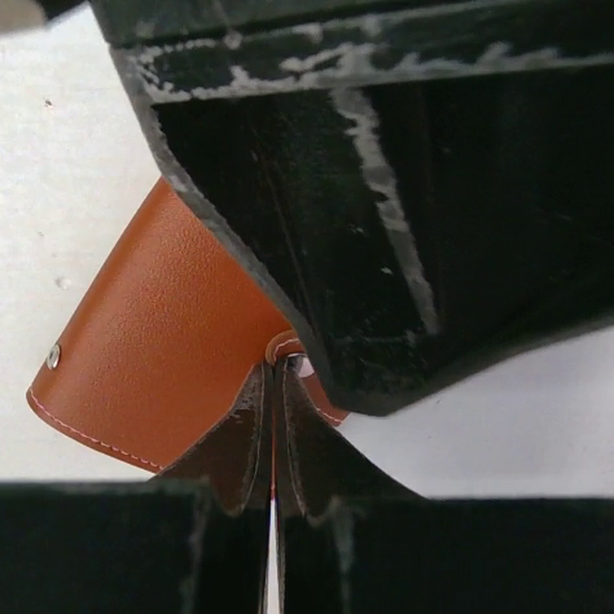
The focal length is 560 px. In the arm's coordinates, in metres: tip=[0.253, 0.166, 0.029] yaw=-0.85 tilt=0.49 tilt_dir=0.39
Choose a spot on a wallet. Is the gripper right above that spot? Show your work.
Wallet: at (172, 329)
Spot straight below the gripper: (261, 338)
Gap right in the image ≈ -0.025 m
Gap up in the image ≈ 0.010 m
Image right, in the arm's axes = (cos(yaw), sin(yaw)) = (cos(-0.85), sin(-0.85)) = (0.660, -0.751)
Image up, in the arm's axes = (-sin(yaw), cos(yaw)) = (0.751, 0.660)
Move = gap right × image right + gap up × image up = -0.025 × (0.660, -0.751) + 0.010 × (0.751, 0.660) = (-0.009, 0.025) m
New position = tip + move = (0.253, 0.166) + (-0.009, 0.025) = (0.244, 0.191) m
Distance to move = √((-0.009)² + 0.025²) = 0.027 m
Lined up (within 0.02 m)? 0.027 ≥ 0.02, so no
